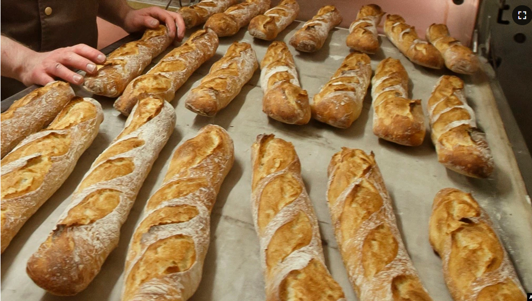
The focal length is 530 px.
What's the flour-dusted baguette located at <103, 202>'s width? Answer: It's about 8.2 centimeters across.
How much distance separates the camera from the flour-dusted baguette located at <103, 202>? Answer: Roughly 76.7 centimeters from the viewpoint.
